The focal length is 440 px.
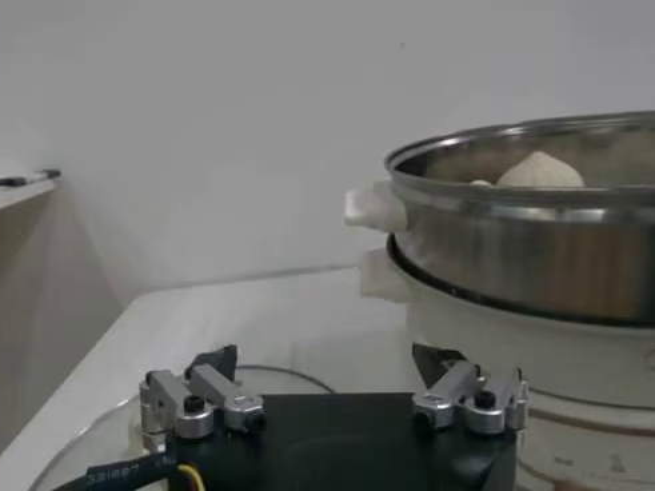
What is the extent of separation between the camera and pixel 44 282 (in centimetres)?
73.2

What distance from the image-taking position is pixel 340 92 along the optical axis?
0.63 meters

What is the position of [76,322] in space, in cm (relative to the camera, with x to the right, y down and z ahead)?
(-45.2, 13.8, 75.8)

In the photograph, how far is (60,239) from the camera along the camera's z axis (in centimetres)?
70.7

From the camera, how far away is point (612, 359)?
24.2 cm

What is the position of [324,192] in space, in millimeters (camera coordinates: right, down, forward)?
(-6, -81, 684)

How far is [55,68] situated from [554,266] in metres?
0.70

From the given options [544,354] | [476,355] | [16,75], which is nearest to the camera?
[544,354]

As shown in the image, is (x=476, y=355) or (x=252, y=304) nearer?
(x=476, y=355)

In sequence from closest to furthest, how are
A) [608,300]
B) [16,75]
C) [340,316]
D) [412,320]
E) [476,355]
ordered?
[608,300] < [476,355] < [412,320] < [340,316] < [16,75]

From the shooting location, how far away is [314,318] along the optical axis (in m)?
0.58

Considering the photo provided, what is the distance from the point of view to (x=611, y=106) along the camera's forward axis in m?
0.64

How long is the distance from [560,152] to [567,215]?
0.25 m

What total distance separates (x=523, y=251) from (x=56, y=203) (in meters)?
0.71

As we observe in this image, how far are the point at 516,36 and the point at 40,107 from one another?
69.7 centimetres

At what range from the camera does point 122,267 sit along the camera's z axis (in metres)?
0.72

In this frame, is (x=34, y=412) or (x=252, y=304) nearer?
(x=252, y=304)

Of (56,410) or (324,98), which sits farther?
(324,98)

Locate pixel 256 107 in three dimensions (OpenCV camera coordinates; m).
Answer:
(-0.105, -0.202, 0.641)

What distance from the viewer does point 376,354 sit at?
0.49 meters

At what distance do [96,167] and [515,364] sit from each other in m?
0.65

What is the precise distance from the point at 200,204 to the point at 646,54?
26.29 inches

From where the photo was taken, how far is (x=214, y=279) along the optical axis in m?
0.73
